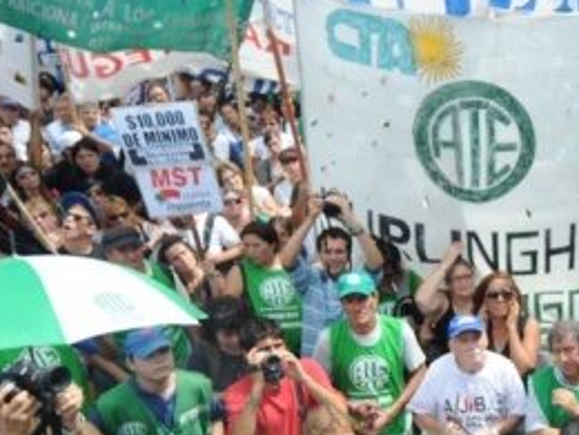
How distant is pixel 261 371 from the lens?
4.80 m

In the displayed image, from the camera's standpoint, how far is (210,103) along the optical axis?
478 inches

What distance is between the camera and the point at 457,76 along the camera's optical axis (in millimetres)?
4731

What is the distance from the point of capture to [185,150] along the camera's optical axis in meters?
6.40

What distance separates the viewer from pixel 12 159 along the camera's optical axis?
918cm

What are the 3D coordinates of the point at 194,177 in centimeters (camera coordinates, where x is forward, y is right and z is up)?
(647, -61, 26)

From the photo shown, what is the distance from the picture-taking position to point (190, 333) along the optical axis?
598cm

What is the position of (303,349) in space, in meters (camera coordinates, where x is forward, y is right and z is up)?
(5.94, 0.09, -0.81)

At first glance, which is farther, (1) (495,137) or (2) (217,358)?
(2) (217,358)

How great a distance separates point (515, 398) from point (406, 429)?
76 cm

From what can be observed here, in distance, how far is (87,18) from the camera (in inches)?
246

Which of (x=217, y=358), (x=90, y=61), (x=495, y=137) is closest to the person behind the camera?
(x=495, y=137)

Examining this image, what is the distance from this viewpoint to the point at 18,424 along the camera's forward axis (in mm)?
3358

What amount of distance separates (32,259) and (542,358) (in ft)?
9.27

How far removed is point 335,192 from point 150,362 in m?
1.33

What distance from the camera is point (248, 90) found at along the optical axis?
50.1 feet

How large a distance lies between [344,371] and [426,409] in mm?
516

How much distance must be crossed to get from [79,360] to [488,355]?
7.34 feet

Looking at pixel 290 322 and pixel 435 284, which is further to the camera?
pixel 290 322

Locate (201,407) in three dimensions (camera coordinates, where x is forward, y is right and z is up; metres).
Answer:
(4.93, -0.44, -0.96)

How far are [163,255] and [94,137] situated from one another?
3.48m

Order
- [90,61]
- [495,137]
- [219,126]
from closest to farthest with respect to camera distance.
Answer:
[495,137], [90,61], [219,126]

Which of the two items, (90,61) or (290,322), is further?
(90,61)
